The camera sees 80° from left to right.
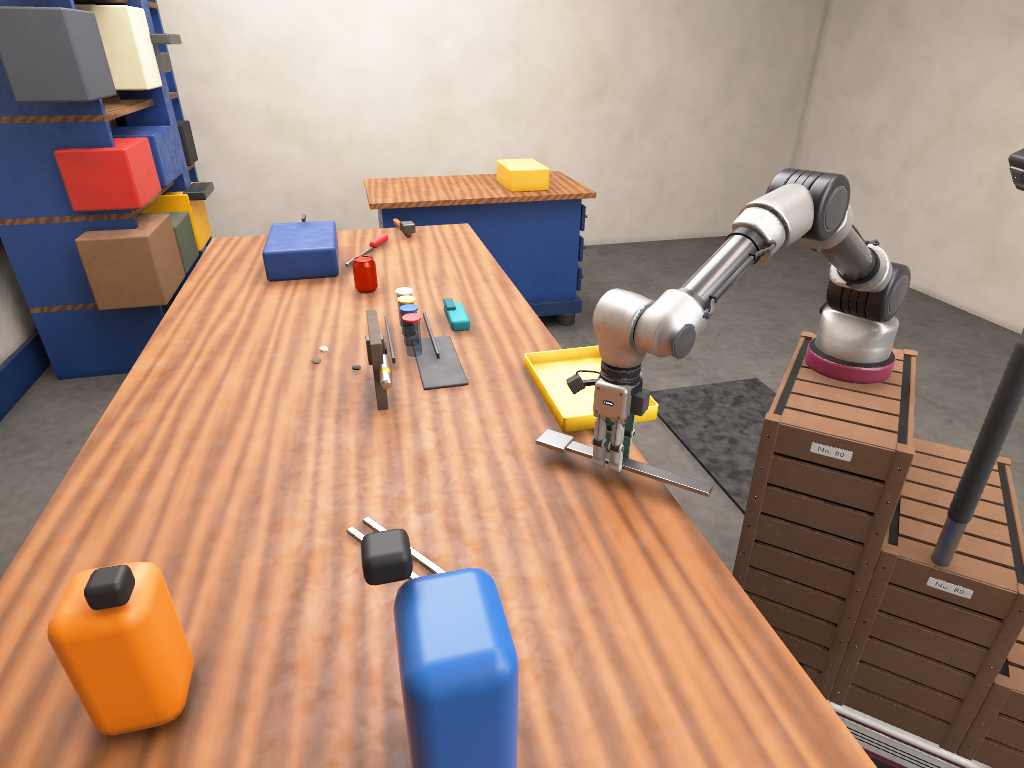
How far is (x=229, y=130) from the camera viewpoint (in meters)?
4.216

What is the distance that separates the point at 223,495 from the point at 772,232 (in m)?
0.967

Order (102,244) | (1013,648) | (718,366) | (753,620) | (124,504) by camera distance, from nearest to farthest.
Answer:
(753,620)
(124,504)
(1013,648)
(102,244)
(718,366)

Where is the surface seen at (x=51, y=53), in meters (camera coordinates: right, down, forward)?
(-1.749, -1.255, 2.326)

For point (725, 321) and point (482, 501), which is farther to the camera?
point (725, 321)

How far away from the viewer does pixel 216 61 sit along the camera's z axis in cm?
401.4

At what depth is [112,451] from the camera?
1123 mm

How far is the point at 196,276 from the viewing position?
6.459 feet

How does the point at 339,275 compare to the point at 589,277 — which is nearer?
the point at 339,275

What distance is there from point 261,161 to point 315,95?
60.2 cm

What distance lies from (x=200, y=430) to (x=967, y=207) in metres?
4.620

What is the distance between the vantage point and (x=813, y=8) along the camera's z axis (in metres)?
4.807

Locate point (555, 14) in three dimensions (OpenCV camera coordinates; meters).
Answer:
(0.311, -2.641, 4.377)

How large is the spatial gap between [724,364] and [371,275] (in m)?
2.182

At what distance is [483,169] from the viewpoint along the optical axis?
4762mm

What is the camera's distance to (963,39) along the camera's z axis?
3821mm

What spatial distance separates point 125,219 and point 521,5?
302.4 centimetres

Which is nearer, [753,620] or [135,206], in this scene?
[753,620]

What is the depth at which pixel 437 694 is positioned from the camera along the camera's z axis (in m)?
0.486

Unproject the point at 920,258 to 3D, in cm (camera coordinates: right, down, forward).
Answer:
(286.1, -87.9, 429.0)

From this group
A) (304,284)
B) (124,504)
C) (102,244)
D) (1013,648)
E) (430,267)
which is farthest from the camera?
(102,244)

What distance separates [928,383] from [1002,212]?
144.7cm

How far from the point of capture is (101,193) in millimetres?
2737
